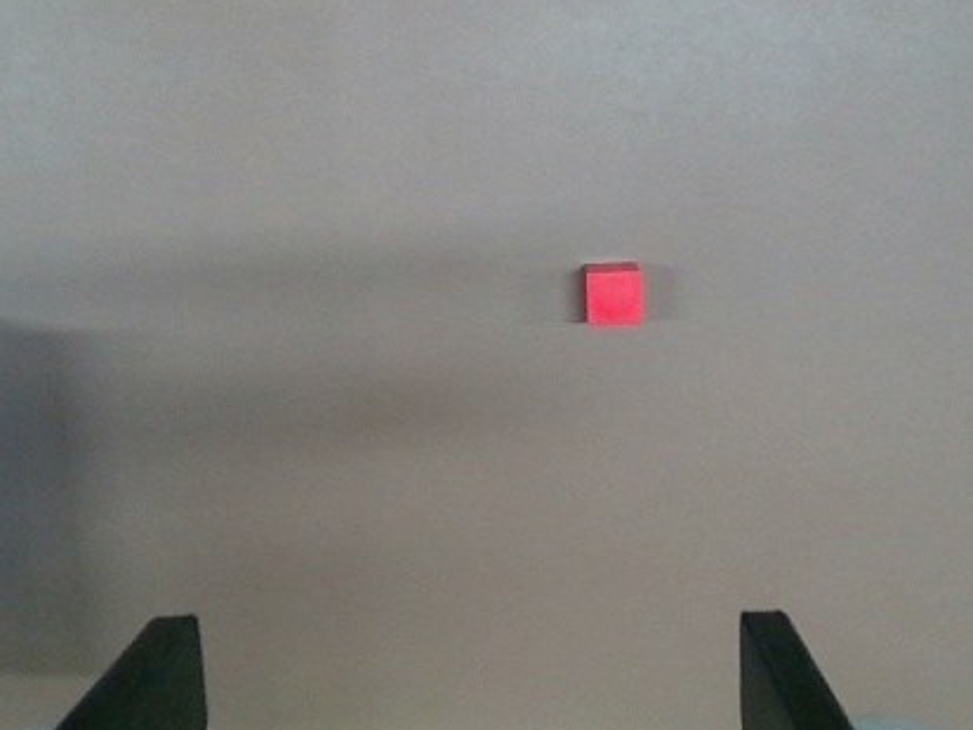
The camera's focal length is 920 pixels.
Q1. How much should the hand move up or down, in its own frame, to line up with the small red cube in cm?
A1. 1.7 up

Q2. left shift needed to align gripper with the small red cube?
A2. no

Q3. Give the depth of the small red cube relative to the camera. Answer in cm. Leave out the unit.
A3. 58.6

